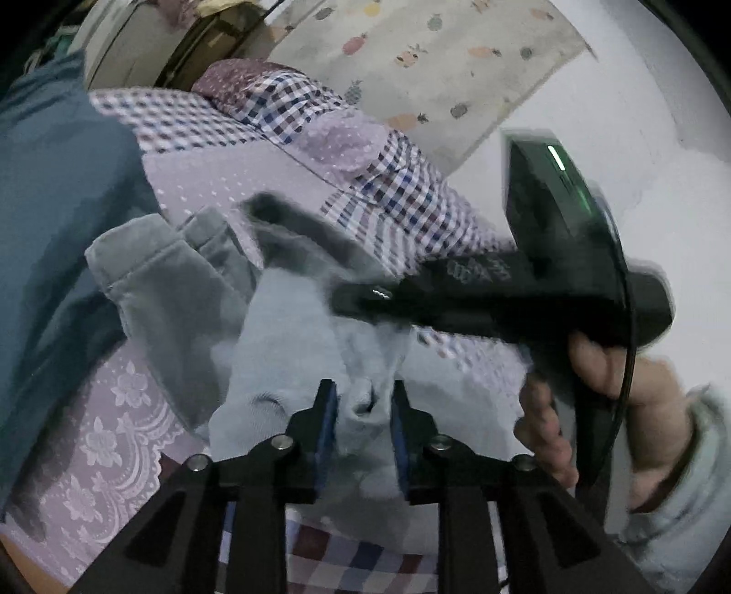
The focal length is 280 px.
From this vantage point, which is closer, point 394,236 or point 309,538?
point 309,538

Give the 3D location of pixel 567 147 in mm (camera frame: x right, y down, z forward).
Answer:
(1162, -930, 1032)

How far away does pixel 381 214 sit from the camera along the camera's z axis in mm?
828

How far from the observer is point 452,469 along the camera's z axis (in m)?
0.066

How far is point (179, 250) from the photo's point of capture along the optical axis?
0.127m

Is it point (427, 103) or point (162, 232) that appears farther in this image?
point (427, 103)

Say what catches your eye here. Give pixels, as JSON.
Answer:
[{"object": "pale blue-grey garment", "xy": [293, 329]}, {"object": "fruit-print sheet", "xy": [439, 60]}]

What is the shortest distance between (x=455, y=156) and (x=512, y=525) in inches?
57.43

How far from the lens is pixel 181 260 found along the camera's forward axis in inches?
5.11

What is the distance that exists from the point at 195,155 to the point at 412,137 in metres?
1.112

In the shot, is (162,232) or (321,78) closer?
(162,232)

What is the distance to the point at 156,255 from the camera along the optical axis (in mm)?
112

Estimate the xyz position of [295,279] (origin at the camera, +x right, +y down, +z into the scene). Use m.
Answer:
(-0.041, -0.020, 0.170)

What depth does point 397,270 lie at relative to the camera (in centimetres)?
60.9

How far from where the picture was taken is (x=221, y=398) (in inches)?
5.85

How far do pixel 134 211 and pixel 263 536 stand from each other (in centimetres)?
21.7

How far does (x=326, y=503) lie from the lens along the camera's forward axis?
16.0 cm

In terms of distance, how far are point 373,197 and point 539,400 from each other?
0.821m
